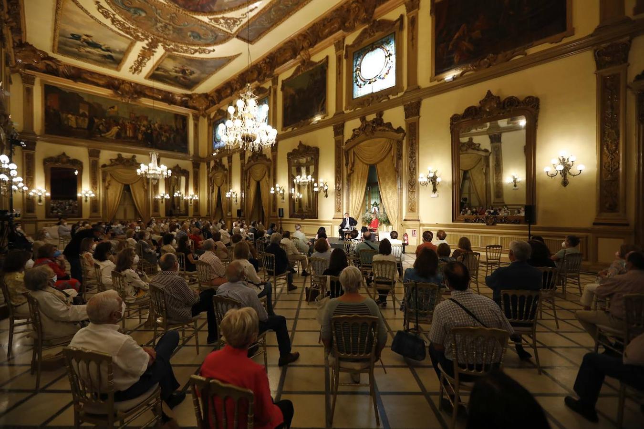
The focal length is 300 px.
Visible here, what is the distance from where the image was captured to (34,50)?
557 inches

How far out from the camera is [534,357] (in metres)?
3.13

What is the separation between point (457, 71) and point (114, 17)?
524 inches

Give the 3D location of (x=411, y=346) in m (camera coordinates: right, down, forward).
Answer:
(0.93, 1.36, 3.05)

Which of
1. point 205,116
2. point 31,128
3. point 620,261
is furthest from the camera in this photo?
point 205,116

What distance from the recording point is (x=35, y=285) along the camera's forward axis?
2.73 metres

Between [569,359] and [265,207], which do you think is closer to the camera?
[569,359]

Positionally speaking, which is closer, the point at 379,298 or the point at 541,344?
the point at 541,344

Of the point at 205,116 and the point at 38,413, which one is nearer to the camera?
the point at 38,413

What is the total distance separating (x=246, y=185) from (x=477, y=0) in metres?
13.3

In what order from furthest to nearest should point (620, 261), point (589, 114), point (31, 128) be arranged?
point (31, 128) > point (589, 114) > point (620, 261)

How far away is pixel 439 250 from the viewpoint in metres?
4.70

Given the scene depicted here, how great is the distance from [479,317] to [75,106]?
70.2ft

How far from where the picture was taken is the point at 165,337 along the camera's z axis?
2338 millimetres

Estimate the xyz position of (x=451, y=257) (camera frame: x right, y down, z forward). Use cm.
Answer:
(225, 74, 511)

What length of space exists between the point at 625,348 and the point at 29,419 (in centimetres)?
465

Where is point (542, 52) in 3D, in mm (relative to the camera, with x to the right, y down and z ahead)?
(5497, -4056, 7379)

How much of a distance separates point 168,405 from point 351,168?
33.5ft

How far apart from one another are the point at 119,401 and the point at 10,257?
2911mm

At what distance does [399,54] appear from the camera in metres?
10.2

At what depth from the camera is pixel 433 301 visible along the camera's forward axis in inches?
132

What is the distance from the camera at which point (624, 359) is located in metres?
2.04

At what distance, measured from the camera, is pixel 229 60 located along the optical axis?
1546 cm
